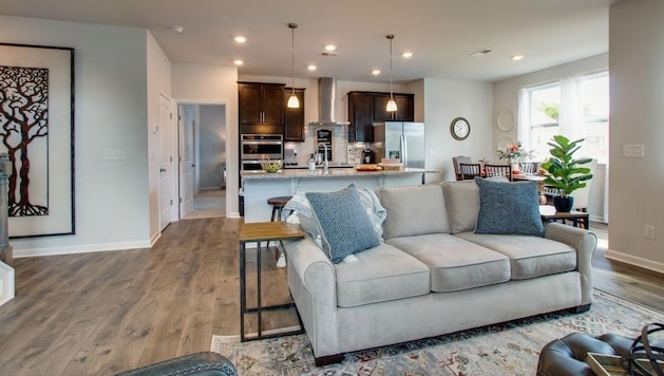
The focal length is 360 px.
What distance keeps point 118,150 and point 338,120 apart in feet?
13.6

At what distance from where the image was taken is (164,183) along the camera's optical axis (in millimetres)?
5593

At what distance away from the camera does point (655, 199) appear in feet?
11.3

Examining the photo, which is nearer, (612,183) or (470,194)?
(470,194)

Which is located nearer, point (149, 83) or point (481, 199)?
point (481, 199)

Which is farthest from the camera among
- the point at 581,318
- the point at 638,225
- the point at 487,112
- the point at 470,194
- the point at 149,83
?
the point at 487,112

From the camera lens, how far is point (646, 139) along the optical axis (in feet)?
11.5

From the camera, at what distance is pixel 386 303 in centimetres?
201

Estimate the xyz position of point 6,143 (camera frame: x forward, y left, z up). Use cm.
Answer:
(392, 350, 48)

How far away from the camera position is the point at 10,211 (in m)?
3.93

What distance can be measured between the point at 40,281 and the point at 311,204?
276 centimetres

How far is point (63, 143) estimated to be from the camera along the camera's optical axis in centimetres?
411

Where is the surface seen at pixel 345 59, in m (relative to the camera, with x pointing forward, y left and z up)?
(5.85, -0.22, 2.06)

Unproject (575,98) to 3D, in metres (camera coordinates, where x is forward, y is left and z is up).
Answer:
(6.05, -4.06, 1.48)

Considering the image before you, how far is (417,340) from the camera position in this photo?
216 cm

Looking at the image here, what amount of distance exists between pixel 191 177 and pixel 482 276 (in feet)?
22.2

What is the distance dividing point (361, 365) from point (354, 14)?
11.5 feet

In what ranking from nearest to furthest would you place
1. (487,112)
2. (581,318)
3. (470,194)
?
1. (581,318)
2. (470,194)
3. (487,112)

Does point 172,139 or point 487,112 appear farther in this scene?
point 487,112

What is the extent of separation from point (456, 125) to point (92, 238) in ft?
21.9

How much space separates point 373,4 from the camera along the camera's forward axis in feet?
12.3

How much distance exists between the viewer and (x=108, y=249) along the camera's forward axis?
4.31 m

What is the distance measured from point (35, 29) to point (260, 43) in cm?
249
